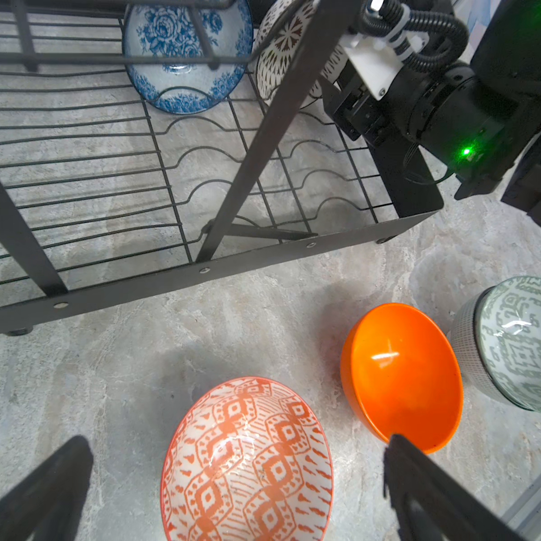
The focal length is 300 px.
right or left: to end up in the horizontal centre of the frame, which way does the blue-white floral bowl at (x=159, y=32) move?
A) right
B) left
A
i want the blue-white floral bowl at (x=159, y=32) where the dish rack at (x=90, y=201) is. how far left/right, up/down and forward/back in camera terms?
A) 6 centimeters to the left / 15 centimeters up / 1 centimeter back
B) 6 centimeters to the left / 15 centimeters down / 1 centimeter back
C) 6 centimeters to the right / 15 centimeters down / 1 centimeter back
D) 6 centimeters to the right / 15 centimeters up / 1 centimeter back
B
